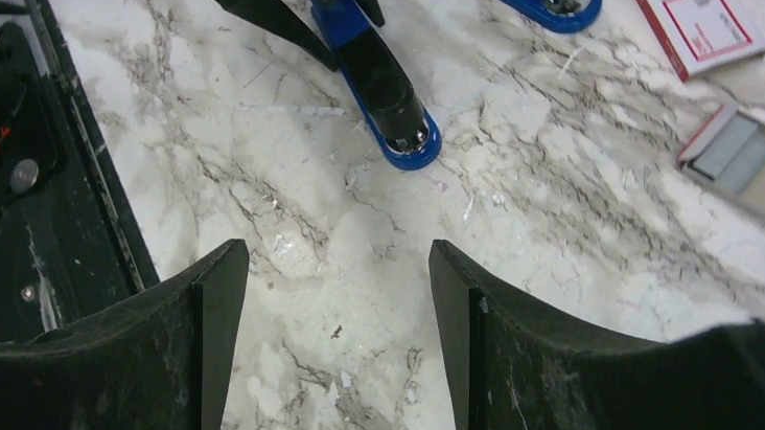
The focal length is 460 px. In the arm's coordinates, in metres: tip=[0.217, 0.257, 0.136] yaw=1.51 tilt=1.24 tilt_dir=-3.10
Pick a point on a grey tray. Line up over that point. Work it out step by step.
Grey tray: at (711, 126)
Spot straight below the gripper: (413, 294)
Error right in the picture ≈ 0.161 m
Error up in the picture ≈ 0.075 m
Picture right, in the arm's axes = (cos(yaw), sin(yaw)) = (cos(1.51), sin(1.51)) = (0.061, 0.998)
Picture up, in the arm's axes = (-sin(yaw), cos(yaw)) = (-0.998, 0.061)
Move = error right × picture right + error up × picture up = 0.161 × (0.061, 0.998) + 0.075 × (-0.998, 0.061) = (-0.065, 0.165) m
Target = tip + move = (0.217, 0.257) + (-0.065, 0.165) = (0.152, 0.422) m
Distance to move = √((-0.065)² + 0.165²) = 0.177 m
Lined up already (within 0.02 m)? 0.177 ≥ 0.02, so no
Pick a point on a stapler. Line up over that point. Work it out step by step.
Stapler: at (381, 94)
Spot straight below the gripper: (413, 294)
Error right in the picture ≈ 0.000 m
Error up in the picture ≈ 0.094 m
Picture right, in the arm's axes = (cos(yaw), sin(yaw)) = (cos(1.51), sin(1.51)) = (0.061, 0.998)
Picture up, in the arm's axes = (-sin(yaw), cos(yaw)) = (-0.998, 0.061)
Move = error right × picture right + error up × picture up = 0.000 × (0.061, 0.998) + 0.094 × (-0.998, 0.061) = (-0.094, 0.006) m
Target = tip + move = (0.217, 0.257) + (-0.094, 0.006) = (0.123, 0.263) m
Distance to move = √((-0.094)² + 0.006²) = 0.094 m
Lined up already (within 0.02 m)? 0.094 ≥ 0.02, so no
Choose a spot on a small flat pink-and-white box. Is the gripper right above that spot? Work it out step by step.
Small flat pink-and-white box: at (700, 16)
Spot straight below the gripper: (413, 294)
Error right in the picture ≈ 0.171 m
Error up in the picture ≈ 0.140 m
Picture right, in the arm's axes = (cos(yaw), sin(yaw)) = (cos(1.51), sin(1.51)) = (0.061, 0.998)
Picture up, in the arm's axes = (-sin(yaw), cos(yaw)) = (-0.998, 0.061)
Move = error right × picture right + error up × picture up = 0.171 × (0.061, 0.998) + 0.140 × (-0.998, 0.061) = (-0.129, 0.179) m
Target = tip + move = (0.217, 0.257) + (-0.129, 0.179) = (0.088, 0.436) m
Distance to move = √((-0.129)² + 0.179²) = 0.221 m
Lined up (within 0.02 m)? 0.221 ≥ 0.02, so no
